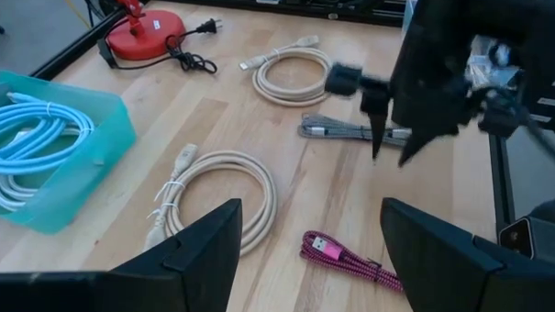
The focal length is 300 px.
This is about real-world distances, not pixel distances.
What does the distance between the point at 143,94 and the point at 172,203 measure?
243 mm

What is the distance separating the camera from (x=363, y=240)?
320 mm

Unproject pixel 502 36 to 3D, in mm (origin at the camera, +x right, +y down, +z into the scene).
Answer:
(156, -83, 201)

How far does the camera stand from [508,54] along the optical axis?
20.5 cm

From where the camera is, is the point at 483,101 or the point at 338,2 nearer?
the point at 483,101

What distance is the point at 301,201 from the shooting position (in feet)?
1.170

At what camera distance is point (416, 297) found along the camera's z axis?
0.083 m

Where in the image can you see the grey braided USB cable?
[339,128]

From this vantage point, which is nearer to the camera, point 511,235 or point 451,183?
point 511,235

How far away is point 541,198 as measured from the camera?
33.4 centimetres

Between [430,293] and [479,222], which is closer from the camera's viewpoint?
[430,293]

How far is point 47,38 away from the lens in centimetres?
241.6

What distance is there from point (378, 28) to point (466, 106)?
15.78 inches

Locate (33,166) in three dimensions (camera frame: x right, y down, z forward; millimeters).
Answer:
(-285, 12, 348)

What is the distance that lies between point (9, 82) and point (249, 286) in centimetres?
47.6

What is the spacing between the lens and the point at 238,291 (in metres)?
0.299

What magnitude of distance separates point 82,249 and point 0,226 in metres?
0.122

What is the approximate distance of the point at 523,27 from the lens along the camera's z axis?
0.187m
